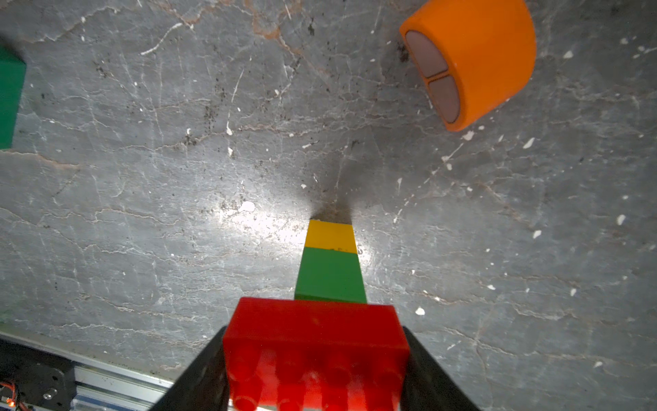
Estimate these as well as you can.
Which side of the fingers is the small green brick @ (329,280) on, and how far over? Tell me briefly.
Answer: Probably 0.6 centimetres right.
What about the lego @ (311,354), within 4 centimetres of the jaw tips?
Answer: yes
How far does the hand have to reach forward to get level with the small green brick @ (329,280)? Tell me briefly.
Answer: About 2.2 centimetres.
